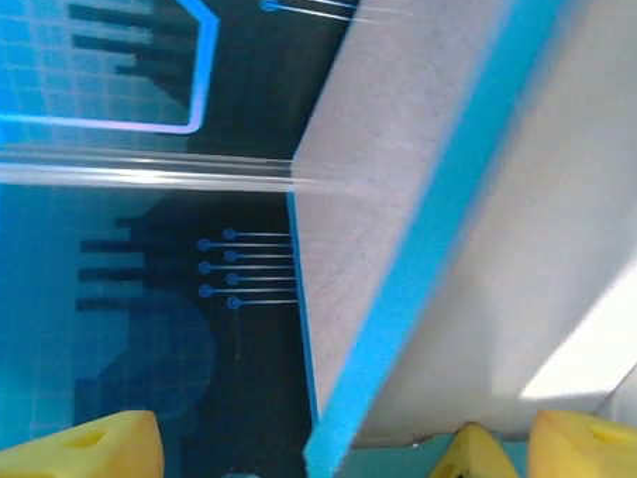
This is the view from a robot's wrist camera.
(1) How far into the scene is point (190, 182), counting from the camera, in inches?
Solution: Roughly 33.4 in
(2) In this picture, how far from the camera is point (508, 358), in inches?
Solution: Roughly 7.9 in
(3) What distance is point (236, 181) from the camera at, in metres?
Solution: Roughly 0.866 m
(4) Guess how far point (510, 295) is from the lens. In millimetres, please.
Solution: Roughly 176 mm
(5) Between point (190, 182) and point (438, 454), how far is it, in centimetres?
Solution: Roughly 69.9 cm
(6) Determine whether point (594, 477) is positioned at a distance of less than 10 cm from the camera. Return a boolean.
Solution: True
